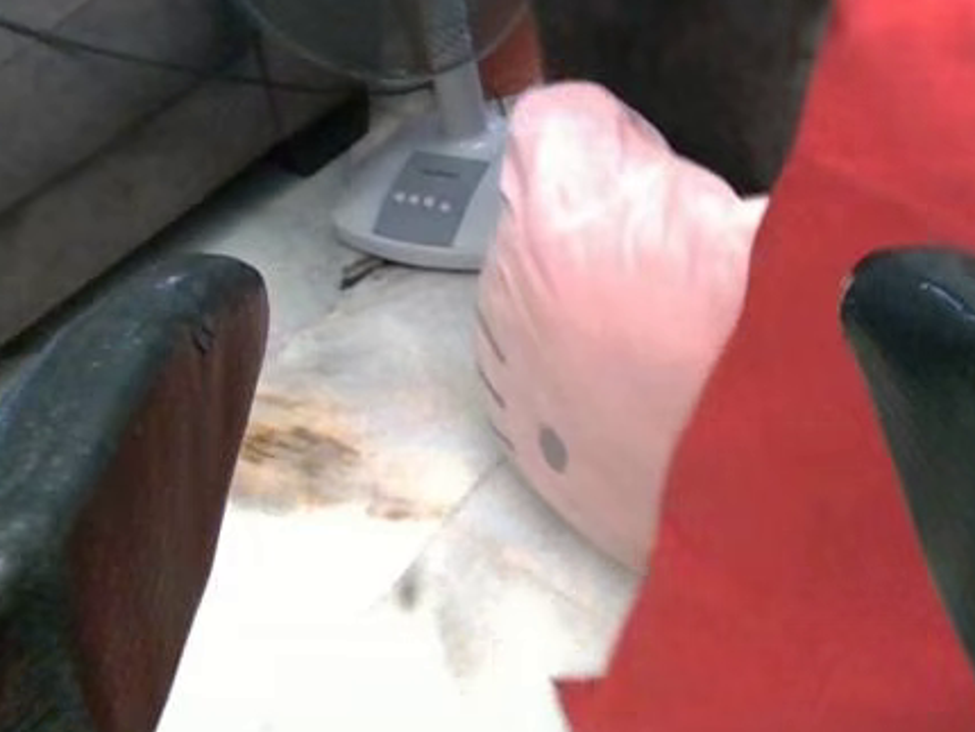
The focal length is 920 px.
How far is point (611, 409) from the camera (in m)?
0.585
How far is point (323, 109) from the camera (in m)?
1.082
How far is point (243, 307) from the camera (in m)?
0.094
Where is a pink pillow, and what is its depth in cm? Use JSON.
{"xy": [611, 302], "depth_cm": 56.5}
